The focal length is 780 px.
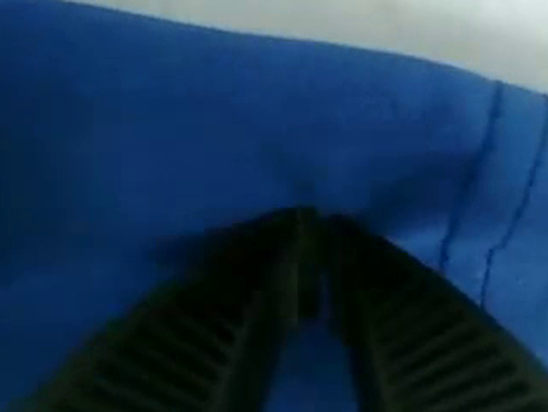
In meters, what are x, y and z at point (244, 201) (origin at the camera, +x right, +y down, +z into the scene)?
(-0.004, -0.001, 0.122)

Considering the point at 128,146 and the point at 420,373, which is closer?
the point at 420,373

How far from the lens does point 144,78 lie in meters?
0.114

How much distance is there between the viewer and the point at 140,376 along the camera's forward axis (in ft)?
0.315

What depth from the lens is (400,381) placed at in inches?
3.70

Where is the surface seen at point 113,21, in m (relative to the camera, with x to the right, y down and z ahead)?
(-0.023, -0.026, 0.112)

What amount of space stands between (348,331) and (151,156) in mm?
39

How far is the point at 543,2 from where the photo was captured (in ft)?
0.354

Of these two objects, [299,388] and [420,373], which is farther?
[299,388]

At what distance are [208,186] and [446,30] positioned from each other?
0.043 meters

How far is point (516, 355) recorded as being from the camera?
0.311 ft

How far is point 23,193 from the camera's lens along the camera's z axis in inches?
4.86

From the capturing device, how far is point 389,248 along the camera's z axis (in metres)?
0.114

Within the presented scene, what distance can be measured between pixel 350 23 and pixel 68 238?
0.055m

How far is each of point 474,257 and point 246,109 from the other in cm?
4.2

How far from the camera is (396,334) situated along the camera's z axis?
101 mm

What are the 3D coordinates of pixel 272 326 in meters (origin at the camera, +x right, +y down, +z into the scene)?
(0.000, 0.017, 0.115)

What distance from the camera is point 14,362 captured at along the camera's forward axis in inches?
5.35

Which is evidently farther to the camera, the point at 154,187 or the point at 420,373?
the point at 154,187

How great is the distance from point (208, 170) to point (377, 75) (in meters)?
0.030
